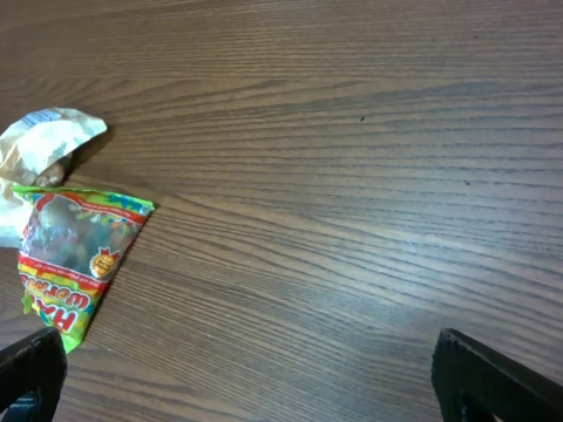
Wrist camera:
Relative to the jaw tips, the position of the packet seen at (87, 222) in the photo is higher.
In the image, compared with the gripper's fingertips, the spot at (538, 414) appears lower.
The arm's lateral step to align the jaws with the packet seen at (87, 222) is 6.1 inches to the left.
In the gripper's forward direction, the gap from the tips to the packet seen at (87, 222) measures 9.9 inches.
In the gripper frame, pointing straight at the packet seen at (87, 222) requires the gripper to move down.
